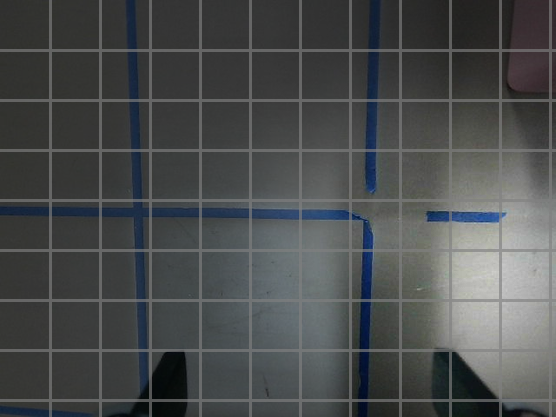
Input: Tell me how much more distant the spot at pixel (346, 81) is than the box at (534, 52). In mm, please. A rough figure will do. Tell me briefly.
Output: 67 mm, approximately.
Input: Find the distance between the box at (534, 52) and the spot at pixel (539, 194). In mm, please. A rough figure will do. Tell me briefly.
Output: Roughly 134 mm.
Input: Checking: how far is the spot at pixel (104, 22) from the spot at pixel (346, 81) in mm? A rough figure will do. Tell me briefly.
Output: roughly 250 mm
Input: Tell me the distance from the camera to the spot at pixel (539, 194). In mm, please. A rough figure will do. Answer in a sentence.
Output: The spot at pixel (539, 194) sits about 383 mm away.
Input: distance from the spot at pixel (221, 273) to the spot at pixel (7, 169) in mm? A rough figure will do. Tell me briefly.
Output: Somewhere around 258 mm.
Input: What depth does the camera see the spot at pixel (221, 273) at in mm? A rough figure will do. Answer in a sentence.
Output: That's 423 mm.
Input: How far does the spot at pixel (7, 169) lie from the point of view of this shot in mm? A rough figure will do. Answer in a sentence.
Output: It's 434 mm away.
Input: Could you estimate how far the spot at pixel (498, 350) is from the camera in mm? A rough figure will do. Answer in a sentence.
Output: I'd estimate 405 mm.
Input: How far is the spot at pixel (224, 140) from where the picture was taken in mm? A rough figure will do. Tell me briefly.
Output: 407 mm.
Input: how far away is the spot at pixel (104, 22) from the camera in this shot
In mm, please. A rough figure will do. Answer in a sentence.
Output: It's 406 mm away.
